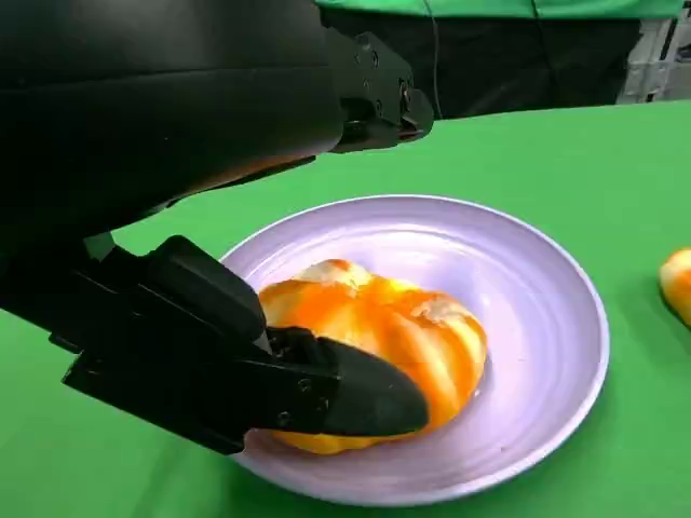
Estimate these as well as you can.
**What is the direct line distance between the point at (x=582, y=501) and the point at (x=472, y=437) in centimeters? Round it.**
4 cm.

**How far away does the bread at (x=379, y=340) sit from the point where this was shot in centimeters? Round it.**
16 cm.

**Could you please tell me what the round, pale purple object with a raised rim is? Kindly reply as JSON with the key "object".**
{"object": "plate"}

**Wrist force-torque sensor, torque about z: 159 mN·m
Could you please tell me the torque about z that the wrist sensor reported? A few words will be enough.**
159 mN·m

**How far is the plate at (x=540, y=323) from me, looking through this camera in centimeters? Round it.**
21 cm.

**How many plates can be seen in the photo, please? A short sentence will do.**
There is one plate.

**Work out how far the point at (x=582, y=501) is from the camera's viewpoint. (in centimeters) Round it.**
15 cm.

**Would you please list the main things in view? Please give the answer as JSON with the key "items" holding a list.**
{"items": ["black robot gripper", "light purple plate", "orange and cream bread-like item on the plate", "partly visible orange and cream item at the right edge", "green table surface", "black cloth-like material in the background"]}

